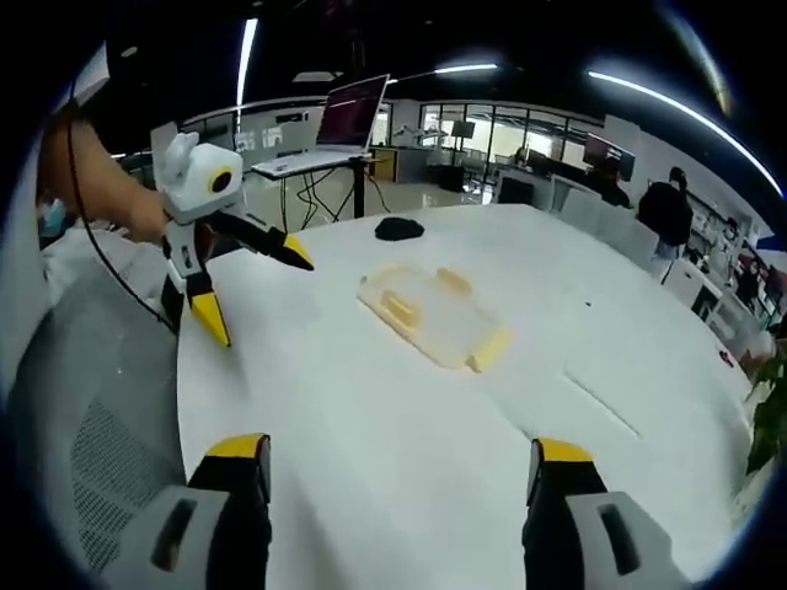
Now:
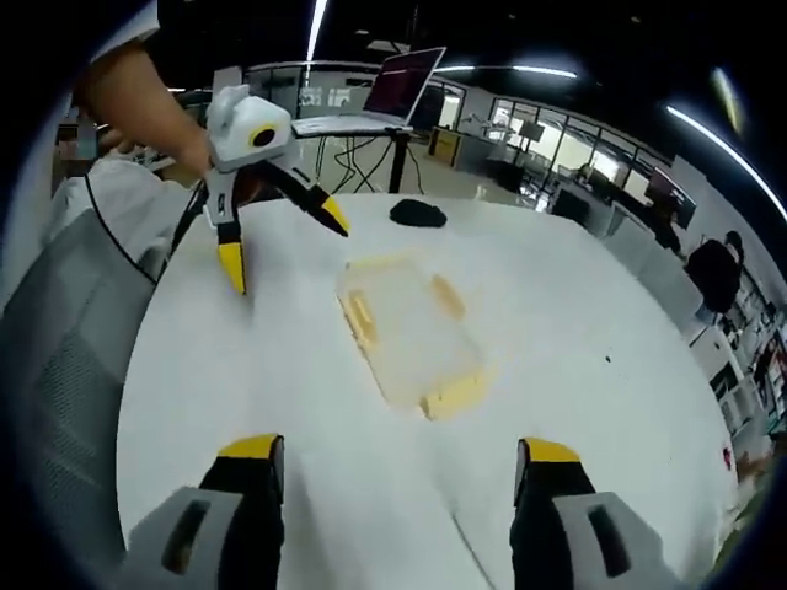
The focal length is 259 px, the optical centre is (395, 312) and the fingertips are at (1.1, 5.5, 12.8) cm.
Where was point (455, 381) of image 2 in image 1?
[484, 341]
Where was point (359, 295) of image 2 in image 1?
[392, 295]
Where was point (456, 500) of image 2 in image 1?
[523, 425]
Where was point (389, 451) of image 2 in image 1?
[459, 402]
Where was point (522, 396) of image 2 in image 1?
[537, 342]
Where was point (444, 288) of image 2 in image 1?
[449, 277]
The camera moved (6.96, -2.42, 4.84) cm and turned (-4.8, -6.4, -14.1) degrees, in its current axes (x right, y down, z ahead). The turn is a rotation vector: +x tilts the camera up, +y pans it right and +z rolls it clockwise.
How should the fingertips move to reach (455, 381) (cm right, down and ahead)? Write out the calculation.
In image 1: (484, 341)
Lens distortion: small
Corrected for the turn = (484, 341) rotated by (4.8, 6.4, 14.1) degrees = (509, 345)
Disparity in x = 509 - 455 = 54 px
Pixels from centre = 509 - 395 = 114 px
Depth = (focal length * move right - pixels from centre * move ahead) / disparity = (259 * 6.96 - 114 * 4.84) / 54 = (1802.64 - 551.76) / 54 = 1250.88 / 54 = 23.2 cm
Right of the camera ~ 5.6 cm
Down from the camera ~ 6.4 cm
Offset = (right, down, depth) - fingertips = (5.6, 6.4, 23.2) - (1.1, 5.5, 12.8) = (4.5, 0.9, 10.4) cm
Would closing now pinch that exact spot? no
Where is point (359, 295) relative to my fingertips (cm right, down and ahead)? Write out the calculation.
In image 1: (392, 295)
Lens distortion: small
Corrected for the turn = (392, 295) rotated by (4.8, 6.4, 14.1) degrees = (428, 276)
Disparity in x = 428 - 359 = 69 px
Pixels from centre = 428 - 395 = 33 px
Depth = (focal length * move right - pixels from centre * move ahead) / disparity = (259 * 6.96 - 33 * 4.84) / 69 = (1802.64 - 159.72) / 69 = 1642.92 / 69 = 23.8 cm
Right of the camera = (x - centre x) * depth / focal length = (359 - 395) * 23.8 / 259 = -3.3 cm
Down from the camera = (y - centre y) * depth / focal length = (295 - 312) * 23.8 / 259 = -1.6 cm
Offset = (right, down, depth) - fingertips = (-3.3, -1.6, 23.8) - (1.1, 5.5, 12.8) = (-4.4, -7.1, 11.0) cm
Would closing now pinch that exact spot? no
